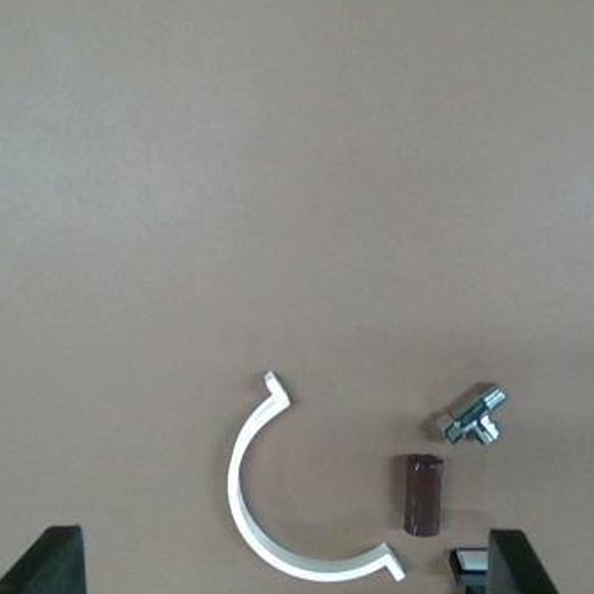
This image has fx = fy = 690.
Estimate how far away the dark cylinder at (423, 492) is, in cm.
56.2
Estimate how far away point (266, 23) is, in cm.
53.2
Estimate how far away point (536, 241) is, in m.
0.56
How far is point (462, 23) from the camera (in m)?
0.54
